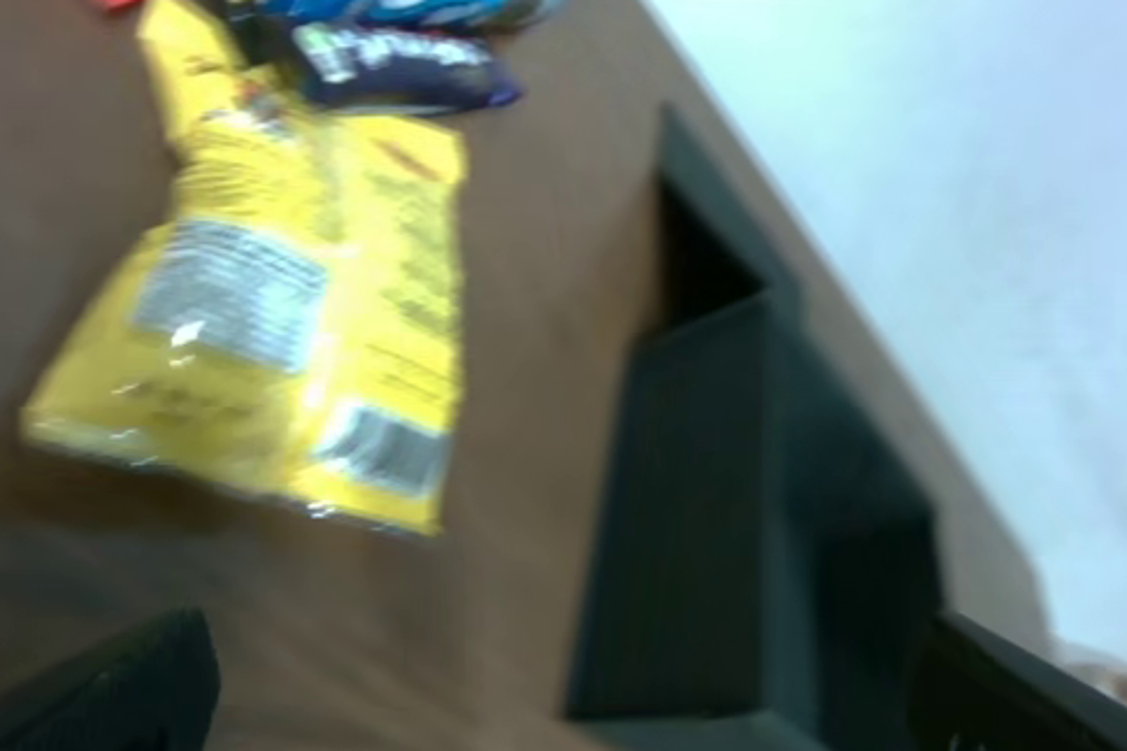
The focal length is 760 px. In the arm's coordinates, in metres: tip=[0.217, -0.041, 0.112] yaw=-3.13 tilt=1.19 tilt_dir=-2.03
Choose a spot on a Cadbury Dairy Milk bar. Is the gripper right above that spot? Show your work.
Cadbury Dairy Milk bar: at (365, 68)
Going straight down, the gripper lands at: (123, 708)
Gap right in the image ~ 0.011 m
Gap up in the image ~ 0.201 m
Image right, in the arm's axes = (cos(yaw), sin(yaw)) = (cos(-3.13), sin(-3.13)) = (-1.000, -0.012)
Image up, in the arm's axes = (-sin(yaw), cos(yaw)) = (0.012, -1.000)
Move = gap right * image right + gap up * image up = 0.011 * (-1.000, -0.012) + 0.201 * (0.012, -1.000) = (-0.009, -0.201) m
Goal = tip + move = (0.217, -0.041) + (-0.009, -0.201) = (0.208, -0.242) m
Distance to move = sqrt((-0.009)**2 + (-0.201)**2) = 0.201 m
Lined up (within 0.02 m)? 0.201 >= 0.02, so no
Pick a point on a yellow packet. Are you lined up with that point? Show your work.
Yellow packet: at (256, 368)
Going straight down, the gripper lands at: (123, 708)
Gap right in the image ~ -0.004 m
Gap up in the image ~ 0.073 m
Image right, in the arm's axes = (cos(yaw), sin(yaw)) = (cos(-3.13), sin(-3.13)) = (-1.000, -0.012)
Image up, in the arm's axes = (-sin(yaw), cos(yaw)) = (0.012, -1.000)
Move = gap right * image right + gap up * image up = -0.004 * (-1.000, -0.012) + 0.073 * (0.012, -1.000) = (0.005, -0.073) m
Goal = tip + move = (0.217, -0.041) + (0.005, -0.073) = (0.222, -0.114) m
Distance to move = sqrt(0.005**2 + (-0.073)**2) = 0.073 m
Lined up (within 0.02 m)? 0.073 >= 0.02, so no
